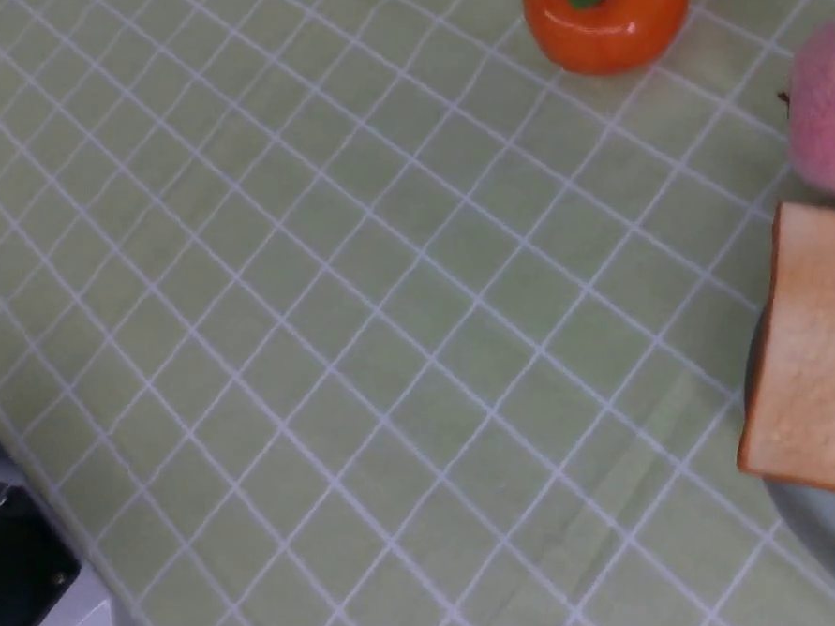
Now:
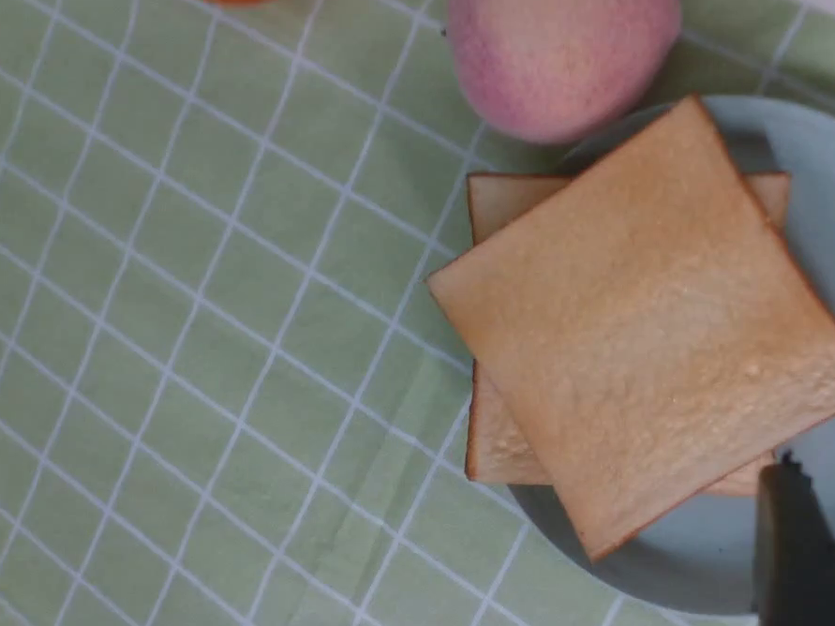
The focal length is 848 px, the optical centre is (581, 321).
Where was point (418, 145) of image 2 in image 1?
[708, 198]
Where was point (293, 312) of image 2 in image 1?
[563, 321]
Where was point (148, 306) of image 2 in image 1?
[426, 303]
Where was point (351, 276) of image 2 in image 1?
[625, 297]
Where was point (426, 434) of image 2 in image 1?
[673, 441]
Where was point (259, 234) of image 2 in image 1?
[545, 255]
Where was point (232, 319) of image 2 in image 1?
[504, 321]
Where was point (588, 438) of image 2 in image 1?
out of view
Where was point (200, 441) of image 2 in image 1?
[446, 424]
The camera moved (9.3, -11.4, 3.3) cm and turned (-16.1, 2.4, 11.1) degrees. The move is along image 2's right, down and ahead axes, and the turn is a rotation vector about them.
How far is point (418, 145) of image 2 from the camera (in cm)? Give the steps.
In image 1: (708, 198)
Lens distortion: small
Without the rotation = (708, 198) rotated by (16.1, -2.4, -11.1) degrees = (629, -82)
Parallax in y = -82 - 145 = -227 px
Pixels from centre = -82 - 321 = -403 px
Depth = (focal length * move down - pixels from centre * move ahead) / parallax = (848 * (-11.4) - (-403) * 3.3) / (-227) = (-9667.2 - (-1329.9)) / (-227) = -8337.3 / (-227) = 36.7 cm
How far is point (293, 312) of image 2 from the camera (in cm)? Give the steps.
In image 1: (563, 321)
Lens distortion: small
Without the rotation = (563, 321) rotated by (16.1, -2.4, -11.1) degrees = (503, 85)
Parallax in y = 85 - 312 = -227 px
Pixels from centre = 85 - 321 = -236 px
Depth = (focal length * move down - pixels from centre * move ahead) / parallax = (848 * (-11.4) - (-236) * 3.3) / (-227) = (-9667.2 - (-778.8)) / (-227) = -8888.4 / (-227) = 39.2 cm
